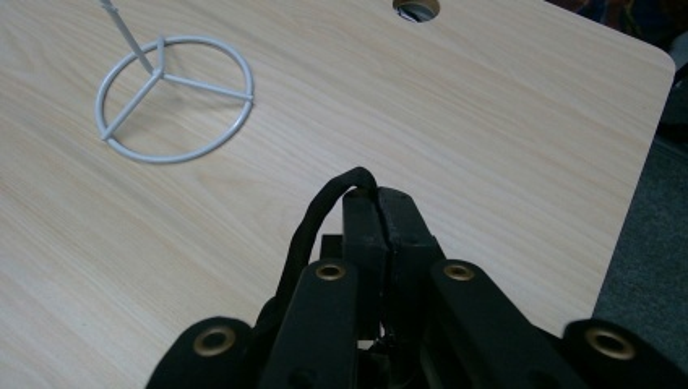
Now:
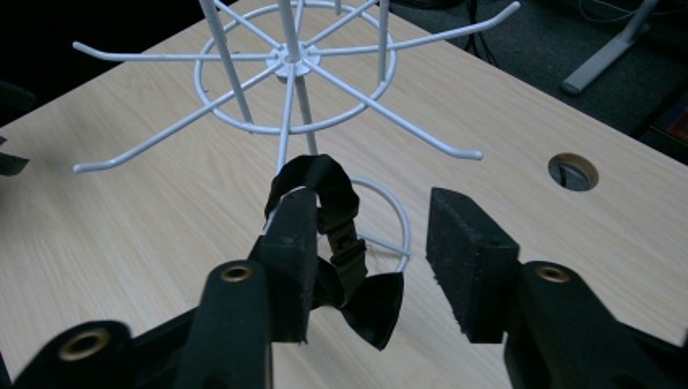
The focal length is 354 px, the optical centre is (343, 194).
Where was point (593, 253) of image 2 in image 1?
[434, 73]
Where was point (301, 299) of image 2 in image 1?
on the gripper
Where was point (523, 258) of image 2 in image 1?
[369, 87]
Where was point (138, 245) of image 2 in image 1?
out of view
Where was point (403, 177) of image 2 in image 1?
[244, 31]
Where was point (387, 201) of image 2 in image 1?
[227, 56]
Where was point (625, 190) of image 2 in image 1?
[464, 15]
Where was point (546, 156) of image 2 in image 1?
out of view
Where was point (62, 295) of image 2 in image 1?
out of view
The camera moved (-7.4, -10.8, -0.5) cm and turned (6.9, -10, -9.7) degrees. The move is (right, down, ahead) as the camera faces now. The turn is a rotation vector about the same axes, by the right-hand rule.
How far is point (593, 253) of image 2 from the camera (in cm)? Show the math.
In image 1: (434, 73)
Lens distortion: small
Corrected for the turn = (434, 73) rotated by (-6.9, 10, 9.7) degrees = (516, 135)
Shift in y = 135 - 253 = -118 px
Pixels from centre = 135 - 194 = -59 px
Depth = (focal length * move down - pixels from centre * move ahead) / shift = (354 * (-10.8) - (-59) * (-0.5)) / (-118) = (-3823.2 - 29.5) / (-118) = -3852.7 / (-118) = 32.6 cm
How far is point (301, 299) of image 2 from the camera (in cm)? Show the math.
In image 1: it moves with the camera, so can't triangulate
Depth: about 7.4 cm
